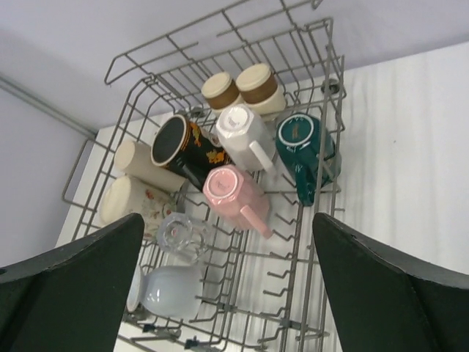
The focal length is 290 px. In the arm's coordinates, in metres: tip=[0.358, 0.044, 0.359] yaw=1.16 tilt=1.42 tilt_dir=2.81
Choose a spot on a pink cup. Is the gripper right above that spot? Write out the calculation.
Pink cup: at (235, 197)
Going straight down, the gripper lands at: (345, 296)
Gap right in the picture: about -0.100 m
Gap up in the picture: about 0.119 m
Picture right, in the arm's axes = (cos(yaw), sin(yaw)) = (cos(1.16), sin(1.16)) = (0.399, 0.917)
Picture up, in the arm's axes = (-sin(yaw), cos(yaw)) = (-0.917, 0.399)
Move = gap right * picture right + gap up * picture up = -0.100 * (0.399, 0.917) + 0.119 * (-0.917, 0.399) = (-0.149, -0.044) m
Goal = tip + move = (0.358, 0.044) + (-0.149, -0.044) = (0.209, 0.000) m
Distance to move = sqrt((-0.149)^2 + (-0.044)^2) = 0.155 m
Lined up (within 0.02 m)? 0.155 >= 0.02, so no
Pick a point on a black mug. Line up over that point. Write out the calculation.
Black mug: at (185, 149)
Going straight down, the gripper lands at: (345, 296)
Gap right in the picture: about -0.193 m
Gap up in the picture: about 0.229 m
Picture right, in the arm's axes = (cos(yaw), sin(yaw)) = (cos(1.16), sin(1.16)) = (0.399, 0.917)
Picture up, in the arm's axes = (-sin(yaw), cos(yaw)) = (-0.917, 0.399)
Move = gap right * picture right + gap up * picture up = -0.193 * (0.399, 0.917) + 0.229 * (-0.917, 0.399) = (-0.287, -0.086) m
Goal = tip + move = (0.358, 0.044) + (-0.287, -0.086) = (0.071, -0.042) m
Distance to move = sqrt((-0.287)^2 + (-0.086)^2) = 0.300 m
Already lined up (within 0.02 m)? 0.300 >= 0.02, so no
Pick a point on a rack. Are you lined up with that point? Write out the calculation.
Rack: at (279, 317)
Going straight down, the gripper lands at: (345, 296)
Gap right in the picture: about -0.101 m
Gap up in the picture: about -0.022 m
Picture right, in the arm's axes = (cos(yaw), sin(yaw)) = (cos(1.16), sin(1.16)) = (0.399, 0.917)
Picture up, in the arm's axes = (-sin(yaw), cos(yaw)) = (-0.917, 0.399)
Move = gap right * picture right + gap up * picture up = -0.101 * (0.399, 0.917) + (-0.022) * (-0.917, 0.399) = (-0.020, -0.101) m
Goal = tip + move = (0.358, 0.044) + (-0.020, -0.101) = (0.338, -0.057) m
Distance to move = sqrt((-0.020)^2 + (-0.101)^2) = 0.103 m
Lined up (within 0.02 m)? 0.103 >= 0.02, so no
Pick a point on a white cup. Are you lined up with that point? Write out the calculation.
White cup: at (243, 133)
Going straight down, the gripper lands at: (345, 296)
Gap right in the picture: about -0.080 m
Gap up in the picture: about 0.216 m
Picture right, in the arm's axes = (cos(yaw), sin(yaw)) = (cos(1.16), sin(1.16)) = (0.399, 0.917)
Picture up, in the arm's axes = (-sin(yaw), cos(yaw)) = (-0.917, 0.399)
Move = gap right * picture right + gap up * picture up = -0.080 * (0.399, 0.917) + 0.216 * (-0.917, 0.399) = (-0.230, 0.013) m
Goal = tip + move = (0.358, 0.044) + (-0.230, 0.013) = (0.128, 0.057) m
Distance to move = sqrt((-0.230)^2 + 0.013^2) = 0.230 m
Lined up (within 0.02 m)? 0.230 >= 0.02, so no
